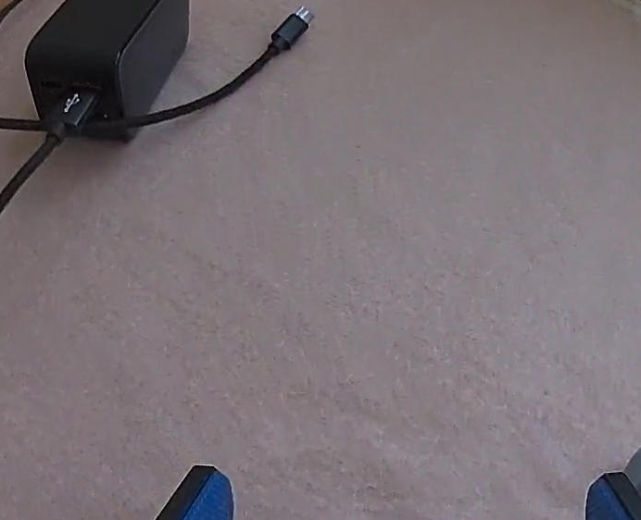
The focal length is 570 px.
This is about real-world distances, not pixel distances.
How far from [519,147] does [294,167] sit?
9.3 centimetres

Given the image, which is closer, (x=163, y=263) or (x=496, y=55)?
(x=163, y=263)

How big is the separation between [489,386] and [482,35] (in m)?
0.183

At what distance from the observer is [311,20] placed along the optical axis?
0.247m

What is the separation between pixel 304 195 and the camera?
0.626 feet

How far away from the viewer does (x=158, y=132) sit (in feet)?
0.650

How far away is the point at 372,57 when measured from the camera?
23.7 cm

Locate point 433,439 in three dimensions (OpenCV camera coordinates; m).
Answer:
(0.031, 0.050, 0.151)

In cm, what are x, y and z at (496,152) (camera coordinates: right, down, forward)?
(6.8, -4.4, 21.6)

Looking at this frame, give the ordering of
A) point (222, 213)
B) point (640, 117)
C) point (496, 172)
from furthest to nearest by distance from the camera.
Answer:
point (640, 117) > point (496, 172) > point (222, 213)

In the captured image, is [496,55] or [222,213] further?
[496,55]

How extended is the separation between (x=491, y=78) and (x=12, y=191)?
0.201 metres

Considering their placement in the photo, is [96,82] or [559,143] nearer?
[96,82]

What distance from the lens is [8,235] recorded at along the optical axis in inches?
6.64

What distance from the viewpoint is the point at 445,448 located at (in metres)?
0.150

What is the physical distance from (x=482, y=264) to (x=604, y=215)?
6.6 centimetres

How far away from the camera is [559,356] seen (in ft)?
0.559

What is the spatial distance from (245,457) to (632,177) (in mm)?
199

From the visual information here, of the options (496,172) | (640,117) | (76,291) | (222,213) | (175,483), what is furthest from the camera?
(640,117)

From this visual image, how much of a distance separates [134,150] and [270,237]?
61 millimetres

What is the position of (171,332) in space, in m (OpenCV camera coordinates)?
(-0.043, 0.020, 0.159)

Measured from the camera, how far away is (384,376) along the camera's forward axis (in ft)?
0.524

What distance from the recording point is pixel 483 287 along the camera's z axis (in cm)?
18.1
